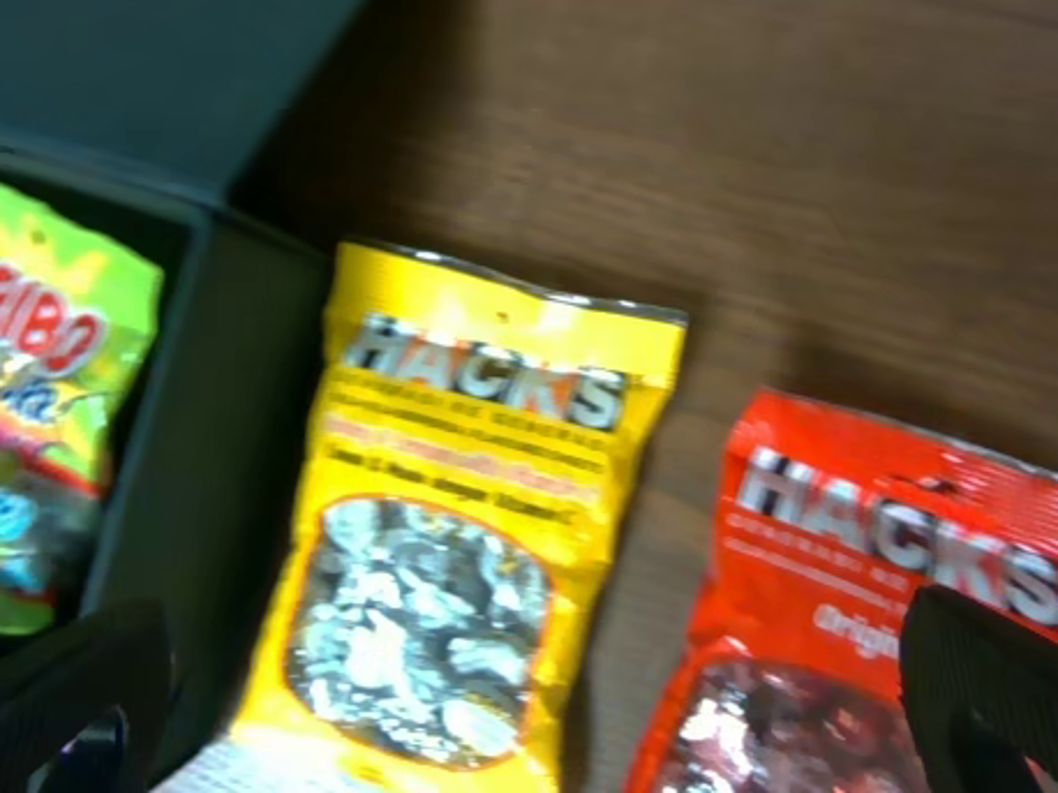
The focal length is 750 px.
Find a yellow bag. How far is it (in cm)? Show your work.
Position in the image: (497, 380)
Edges: (298, 503), (607, 572)
Size in pixels = √((607 − 298)² + (572 − 503)²) = 317 px
Actual size ≈ 9.9 cm
Depth = focal length × actual size ÷ size in pixels = 750 × 9.9 ÷ 317 = 23.4 cm
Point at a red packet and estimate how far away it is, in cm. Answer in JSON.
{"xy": [872, 507], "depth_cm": 21.1}
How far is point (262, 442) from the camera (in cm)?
24.3
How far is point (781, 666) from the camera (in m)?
0.203
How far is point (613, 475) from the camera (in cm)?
22.3
